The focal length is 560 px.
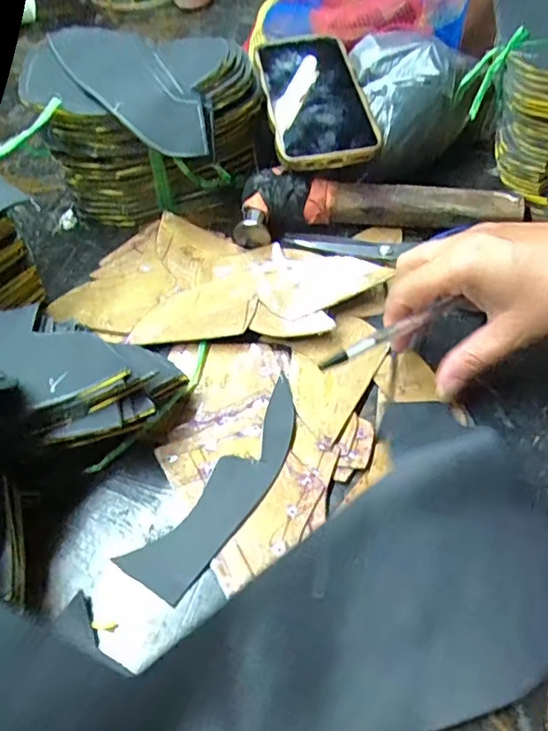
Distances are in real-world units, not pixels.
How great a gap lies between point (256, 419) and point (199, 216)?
8.85 inches

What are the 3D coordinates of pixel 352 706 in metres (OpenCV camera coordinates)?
(0.038, 0.163, 0.266)

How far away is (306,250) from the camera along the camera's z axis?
1.449ft

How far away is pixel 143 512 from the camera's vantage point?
339mm

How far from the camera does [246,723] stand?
0.26 m

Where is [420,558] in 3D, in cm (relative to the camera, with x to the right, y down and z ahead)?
(7.7, 10.1, 29.2)

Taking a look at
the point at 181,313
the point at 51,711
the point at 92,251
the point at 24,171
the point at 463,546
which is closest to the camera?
the point at 51,711

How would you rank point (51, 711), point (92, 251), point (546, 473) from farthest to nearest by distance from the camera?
point (92, 251)
point (546, 473)
point (51, 711)

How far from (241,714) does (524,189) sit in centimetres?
40.9

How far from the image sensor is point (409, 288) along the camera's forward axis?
334 mm

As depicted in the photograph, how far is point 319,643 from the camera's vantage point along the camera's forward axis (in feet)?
0.90

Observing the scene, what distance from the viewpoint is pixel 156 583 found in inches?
12.35

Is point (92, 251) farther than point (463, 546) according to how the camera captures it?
Yes

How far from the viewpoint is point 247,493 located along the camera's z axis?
1.102ft

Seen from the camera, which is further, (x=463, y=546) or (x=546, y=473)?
(x=546, y=473)

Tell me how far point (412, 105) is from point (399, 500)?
0.32 meters

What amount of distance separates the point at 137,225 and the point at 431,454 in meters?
0.33

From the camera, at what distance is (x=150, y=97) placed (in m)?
0.43

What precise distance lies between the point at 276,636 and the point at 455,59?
0.46m

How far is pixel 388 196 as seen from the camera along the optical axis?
44.6 centimetres

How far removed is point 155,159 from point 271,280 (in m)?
0.14

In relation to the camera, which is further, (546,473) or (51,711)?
(546,473)

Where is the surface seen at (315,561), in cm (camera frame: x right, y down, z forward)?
(2.1, 10.1, 28.8)
